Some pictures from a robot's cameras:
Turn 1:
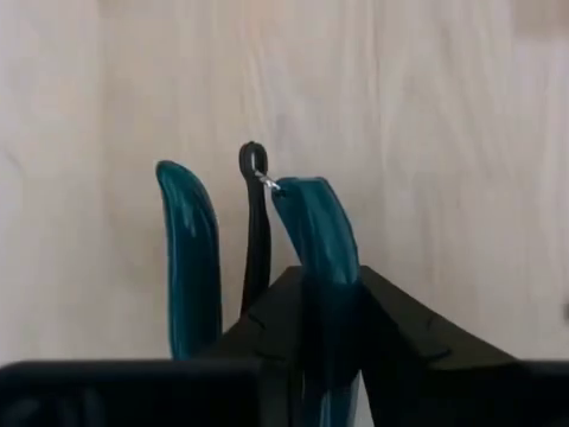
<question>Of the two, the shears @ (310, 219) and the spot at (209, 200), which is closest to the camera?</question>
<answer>the shears @ (310, 219)</answer>
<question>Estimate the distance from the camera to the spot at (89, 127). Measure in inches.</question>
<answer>approx. 5.6 inches</answer>
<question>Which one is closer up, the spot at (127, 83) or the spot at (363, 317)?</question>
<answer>the spot at (363, 317)</answer>
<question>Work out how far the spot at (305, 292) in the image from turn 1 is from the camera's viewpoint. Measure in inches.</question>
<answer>approx. 3.4 inches</answer>
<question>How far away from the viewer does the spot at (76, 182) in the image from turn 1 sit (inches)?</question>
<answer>approx. 5.5 inches</answer>
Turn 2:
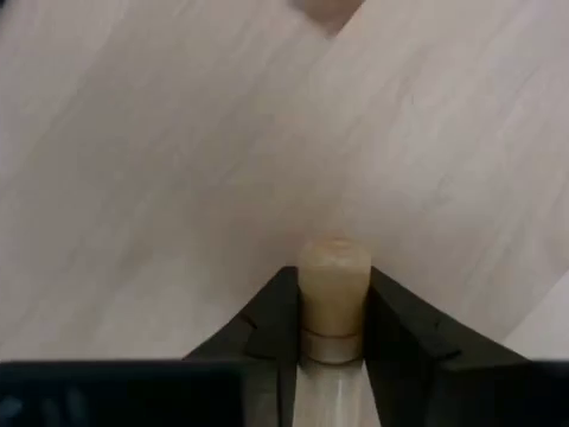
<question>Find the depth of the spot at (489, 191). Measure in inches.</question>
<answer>approx. 4.5 inches</answer>
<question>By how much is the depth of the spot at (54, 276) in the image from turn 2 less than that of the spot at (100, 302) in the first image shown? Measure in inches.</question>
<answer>0.9 inches</answer>
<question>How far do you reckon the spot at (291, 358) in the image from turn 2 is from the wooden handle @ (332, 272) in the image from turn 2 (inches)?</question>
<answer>approx. 0.8 inches</answer>
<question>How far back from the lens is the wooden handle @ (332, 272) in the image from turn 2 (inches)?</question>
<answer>approx. 3.4 inches</answer>
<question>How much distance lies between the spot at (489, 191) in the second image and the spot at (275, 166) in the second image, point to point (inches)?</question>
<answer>approx. 2.6 inches</answer>
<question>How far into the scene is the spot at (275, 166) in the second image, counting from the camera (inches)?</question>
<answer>approx. 4.4 inches</answer>
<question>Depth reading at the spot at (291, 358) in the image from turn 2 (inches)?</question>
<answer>approx. 3.0 inches</answer>
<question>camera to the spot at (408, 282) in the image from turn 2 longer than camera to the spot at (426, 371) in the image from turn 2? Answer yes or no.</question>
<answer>yes</answer>
